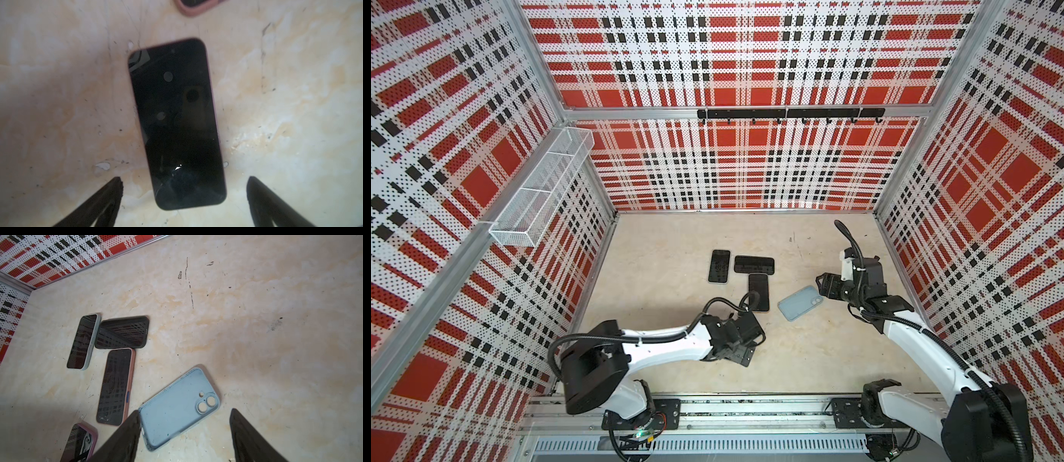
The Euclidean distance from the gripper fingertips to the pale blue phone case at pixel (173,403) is 5.7 inches.
